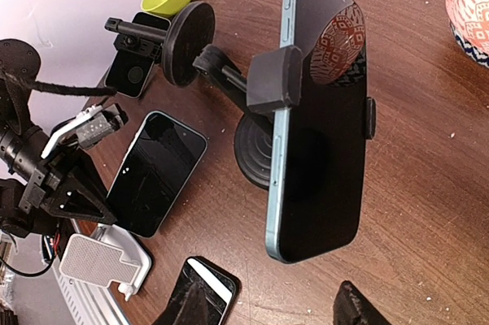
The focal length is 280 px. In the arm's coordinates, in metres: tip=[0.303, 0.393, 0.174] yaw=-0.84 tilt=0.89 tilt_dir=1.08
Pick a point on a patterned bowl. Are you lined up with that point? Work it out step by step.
Patterned bowl: at (483, 4)
Spot straight below the gripper: (337, 271)
Offset right in the picture ≈ 0.217 m
Offset up in the picture ≈ 0.242 m
Picture right, in the arm's axes = (cos(yaw), sin(yaw)) = (cos(-0.84), sin(-0.84)) = (0.667, -0.745)
Picture up, in the arm's axes = (-sin(yaw), cos(yaw)) = (0.745, 0.667)
Move = offset right × picture right + offset up × picture up = 0.217 × (0.667, -0.745) + 0.242 × (0.745, 0.667) = (0.325, 0.000) m
Target = tip + move = (0.303, 0.393) + (0.325, 0.000) = (0.628, 0.393) m
Distance to move = √(0.325² + 0.000²) = 0.325 m
Lined up (within 0.02 m)? 0.325 ≥ 0.02, so no
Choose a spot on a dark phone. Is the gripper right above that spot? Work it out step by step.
Dark phone: at (167, 149)
Spot straight below the gripper: (337, 271)
Offset right in the picture ≈ -0.150 m
Offset up in the picture ≈ 0.121 m
Picture right, in the arm's axes = (cos(yaw), sin(yaw)) = (cos(-0.84), sin(-0.84)) = (0.667, -0.745)
Picture up, in the arm's axes = (-sin(yaw), cos(yaw)) = (0.745, 0.667)
Move = offset right × picture right + offset up × picture up = -0.150 × (0.667, -0.745) + 0.121 × (0.745, 0.667) = (-0.010, 0.192) m
Target = tip + move = (0.303, 0.393) + (-0.010, 0.192) = (0.293, 0.585) m
Distance to move = √((-0.010)² + 0.192²) = 0.192 m
Lined up (within 0.02 m)? 0.192 ≥ 0.02, so no
